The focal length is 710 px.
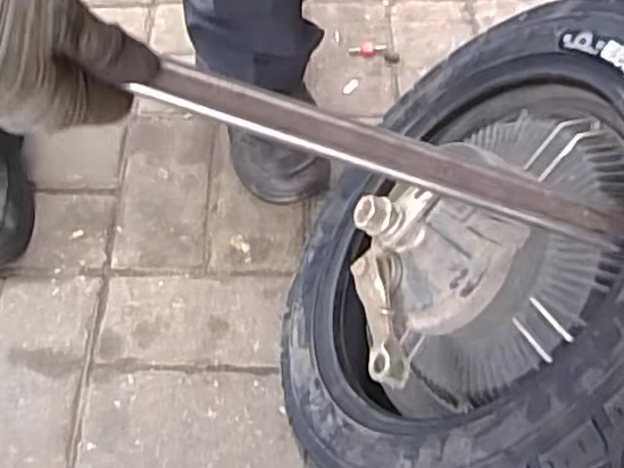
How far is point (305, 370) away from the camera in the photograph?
0.543 metres

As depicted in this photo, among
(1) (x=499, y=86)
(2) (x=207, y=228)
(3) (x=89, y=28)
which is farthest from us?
(2) (x=207, y=228)

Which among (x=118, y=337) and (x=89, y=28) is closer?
(x=89, y=28)

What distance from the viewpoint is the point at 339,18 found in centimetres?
88.9

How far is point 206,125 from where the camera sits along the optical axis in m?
0.788

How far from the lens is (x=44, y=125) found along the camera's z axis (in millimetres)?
321

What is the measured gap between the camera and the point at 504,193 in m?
0.382

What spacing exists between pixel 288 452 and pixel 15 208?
1.176 feet

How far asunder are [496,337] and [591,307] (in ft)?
0.217

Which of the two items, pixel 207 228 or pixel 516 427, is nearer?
pixel 516 427

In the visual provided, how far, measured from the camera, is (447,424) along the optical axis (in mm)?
410

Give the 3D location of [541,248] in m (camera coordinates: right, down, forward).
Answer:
(0.140, 0.009, 0.458)

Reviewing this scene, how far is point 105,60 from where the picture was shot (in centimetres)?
32.4

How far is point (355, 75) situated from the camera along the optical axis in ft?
2.740

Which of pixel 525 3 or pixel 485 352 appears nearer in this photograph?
pixel 485 352

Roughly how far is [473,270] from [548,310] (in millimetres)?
51

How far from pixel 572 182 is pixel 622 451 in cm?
18.1

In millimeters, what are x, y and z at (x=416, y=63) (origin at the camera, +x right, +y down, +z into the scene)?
(120, -202, 856)

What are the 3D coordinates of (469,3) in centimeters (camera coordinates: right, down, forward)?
(19.3, -28.7, 91.0)

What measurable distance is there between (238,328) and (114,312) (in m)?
0.120

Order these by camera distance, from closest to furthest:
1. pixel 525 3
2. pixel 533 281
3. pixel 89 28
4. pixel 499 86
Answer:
pixel 89 28
pixel 533 281
pixel 499 86
pixel 525 3

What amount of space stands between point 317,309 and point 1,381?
0.294m

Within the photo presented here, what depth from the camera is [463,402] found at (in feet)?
1.681
